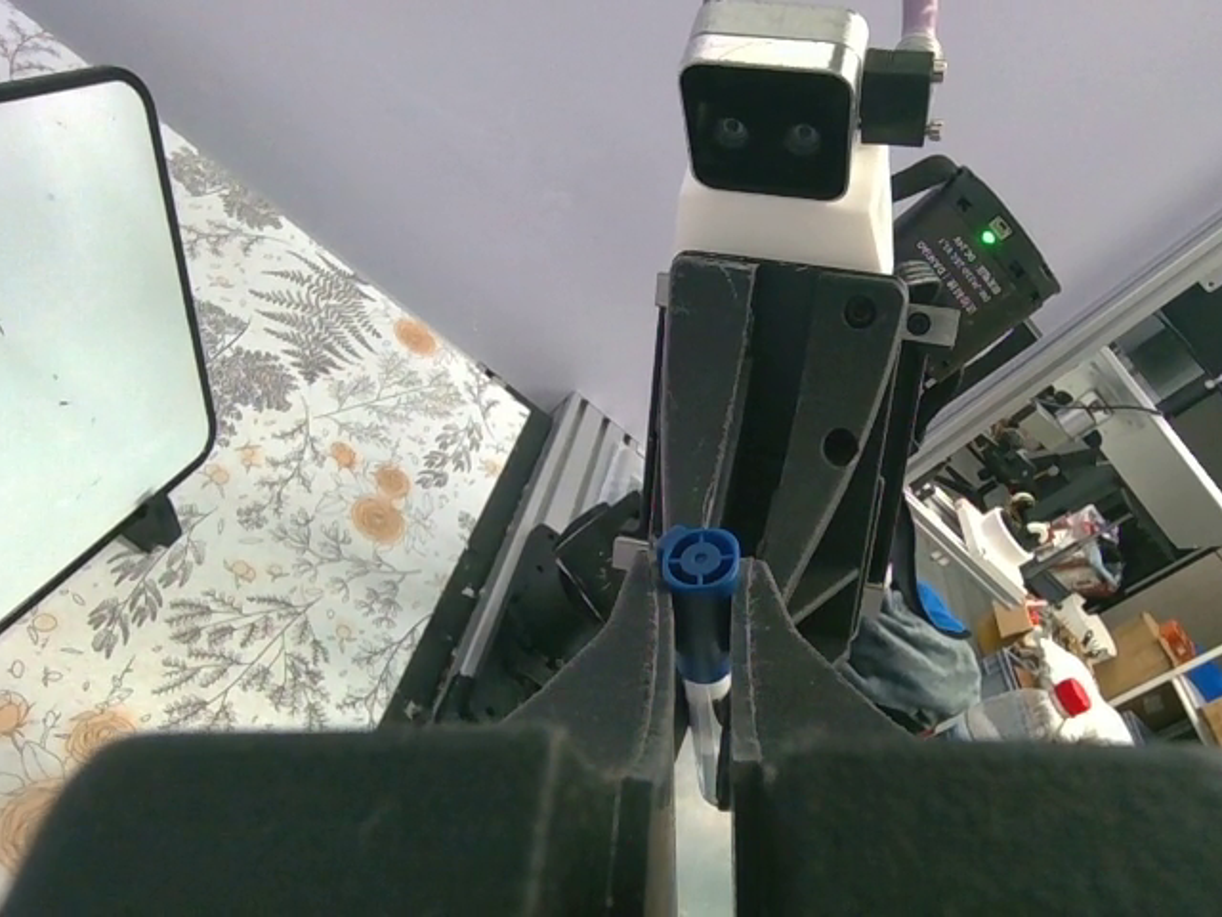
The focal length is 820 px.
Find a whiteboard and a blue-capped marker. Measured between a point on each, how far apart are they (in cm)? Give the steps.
Whiteboard: at (58, 390), depth: about 35.8 cm
Blue-capped marker: at (697, 553), depth: about 12.6 cm
Gap in the image plane: about 29.3 cm
Depth gap = 35.8 - 12.6 = 23.2 cm
Straight-line distance = sqrt(gap in the image plane^2 + depth gap^2) = sqrt(29.3^2 + 23.2^2) = 37.4 cm
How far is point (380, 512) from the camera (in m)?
0.581
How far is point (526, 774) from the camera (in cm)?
3.3
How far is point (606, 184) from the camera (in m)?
0.737
